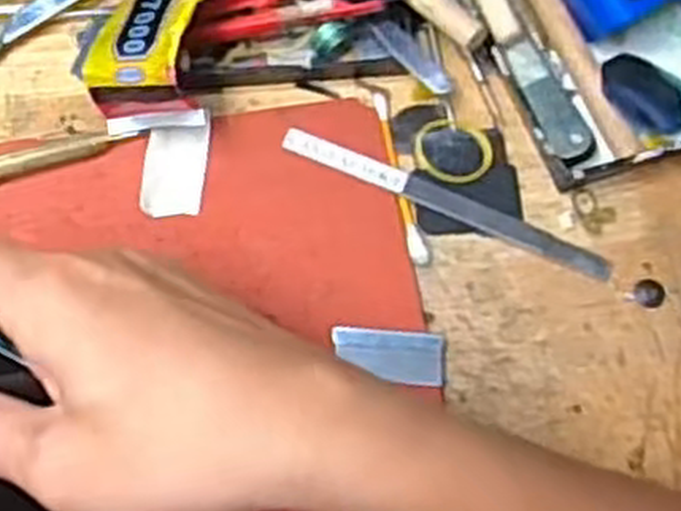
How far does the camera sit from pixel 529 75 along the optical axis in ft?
1.385

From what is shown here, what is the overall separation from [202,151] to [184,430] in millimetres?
151

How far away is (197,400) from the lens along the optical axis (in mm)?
287

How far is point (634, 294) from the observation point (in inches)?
16.23

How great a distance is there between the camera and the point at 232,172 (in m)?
0.407

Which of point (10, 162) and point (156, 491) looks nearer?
point (156, 491)

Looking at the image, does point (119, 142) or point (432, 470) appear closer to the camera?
point (432, 470)

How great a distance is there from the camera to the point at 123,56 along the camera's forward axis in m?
0.385

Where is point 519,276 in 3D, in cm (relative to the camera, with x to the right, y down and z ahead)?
(6.6, 0.8, 41.0)

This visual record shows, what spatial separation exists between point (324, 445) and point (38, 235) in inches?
6.38

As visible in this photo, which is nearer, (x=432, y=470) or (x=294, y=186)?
(x=432, y=470)

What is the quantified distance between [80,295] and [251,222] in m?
0.115

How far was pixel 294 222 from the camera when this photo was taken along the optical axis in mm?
404

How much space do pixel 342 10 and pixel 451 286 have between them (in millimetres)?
113

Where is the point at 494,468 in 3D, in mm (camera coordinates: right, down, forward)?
(41, 57, 298)

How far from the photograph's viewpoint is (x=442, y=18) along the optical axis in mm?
413

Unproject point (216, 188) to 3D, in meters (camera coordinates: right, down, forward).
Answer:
(-0.047, -0.025, 0.405)

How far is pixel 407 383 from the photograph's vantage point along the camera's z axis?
39.0 cm

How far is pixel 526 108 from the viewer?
1.390ft

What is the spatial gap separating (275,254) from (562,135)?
0.117 meters

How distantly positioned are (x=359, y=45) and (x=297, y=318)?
0.382 feet
